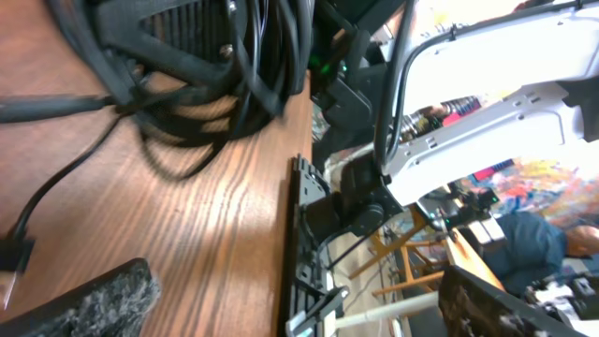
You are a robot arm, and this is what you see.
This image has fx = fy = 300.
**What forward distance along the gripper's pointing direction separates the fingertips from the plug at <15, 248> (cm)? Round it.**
9 cm

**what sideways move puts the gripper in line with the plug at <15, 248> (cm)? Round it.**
19 cm to the left

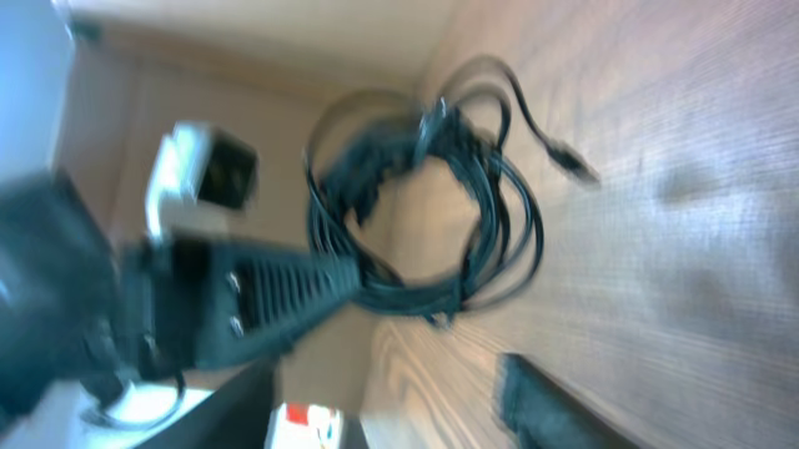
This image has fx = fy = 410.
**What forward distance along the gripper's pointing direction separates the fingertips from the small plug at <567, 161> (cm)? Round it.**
21 cm

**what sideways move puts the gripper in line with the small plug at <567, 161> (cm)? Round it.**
12 cm to the right

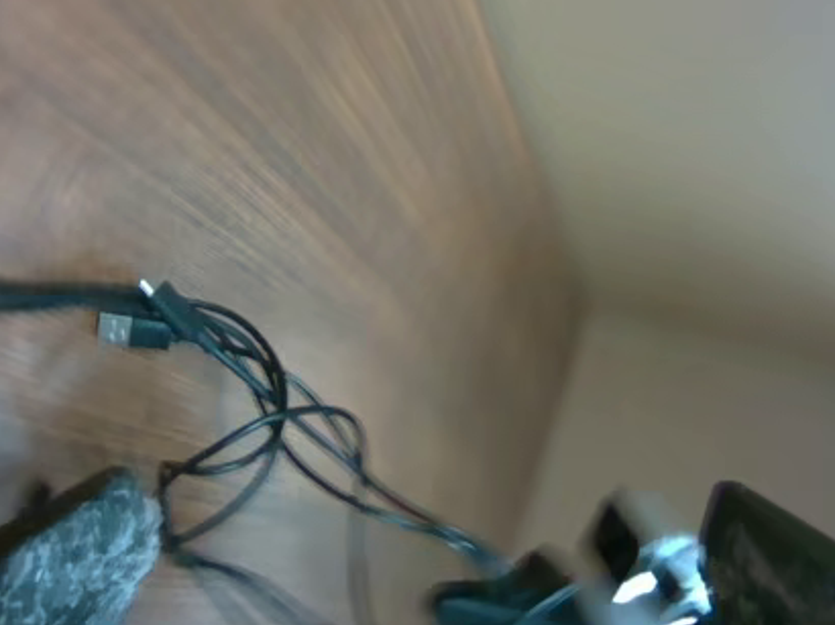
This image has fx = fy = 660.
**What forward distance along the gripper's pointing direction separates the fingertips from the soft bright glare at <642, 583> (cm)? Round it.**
16 cm

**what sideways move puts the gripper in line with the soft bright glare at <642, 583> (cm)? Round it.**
11 cm to the right

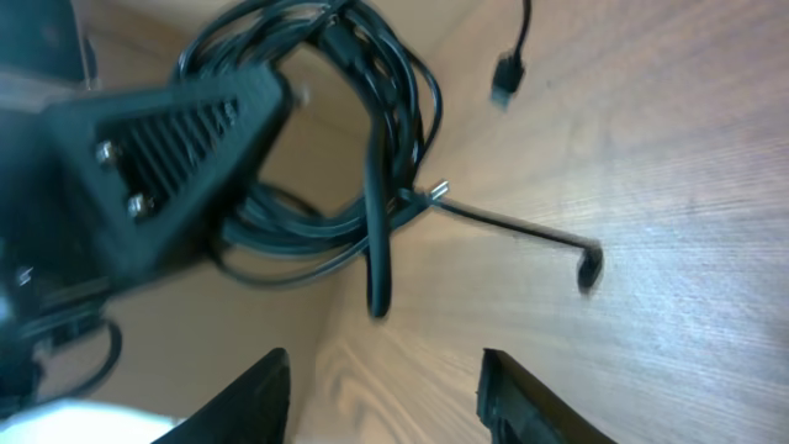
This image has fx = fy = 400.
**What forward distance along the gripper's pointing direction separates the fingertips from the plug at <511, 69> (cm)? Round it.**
15 cm

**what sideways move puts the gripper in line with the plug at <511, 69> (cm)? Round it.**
6 cm to the right

